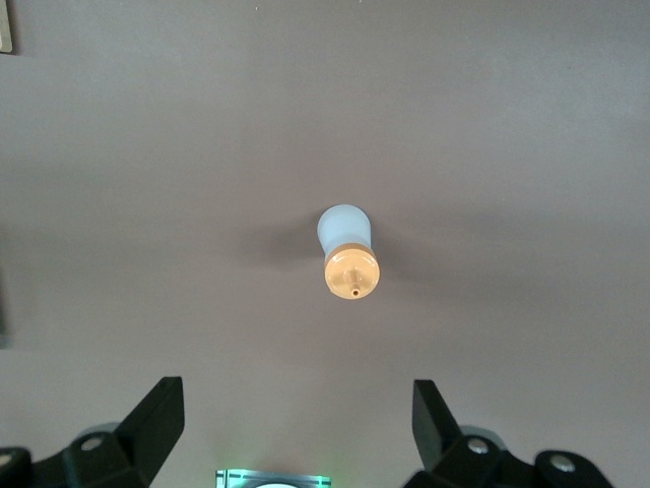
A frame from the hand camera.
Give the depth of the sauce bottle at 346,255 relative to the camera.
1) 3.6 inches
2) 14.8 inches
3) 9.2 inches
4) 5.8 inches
2
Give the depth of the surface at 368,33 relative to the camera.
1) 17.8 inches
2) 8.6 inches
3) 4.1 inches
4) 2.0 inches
1
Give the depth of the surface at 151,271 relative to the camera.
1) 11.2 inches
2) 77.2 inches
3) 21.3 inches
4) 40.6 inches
3
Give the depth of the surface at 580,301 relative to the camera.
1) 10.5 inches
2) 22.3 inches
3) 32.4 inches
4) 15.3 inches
2
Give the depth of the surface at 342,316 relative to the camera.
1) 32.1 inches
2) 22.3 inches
2
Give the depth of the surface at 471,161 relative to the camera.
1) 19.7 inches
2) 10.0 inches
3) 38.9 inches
1
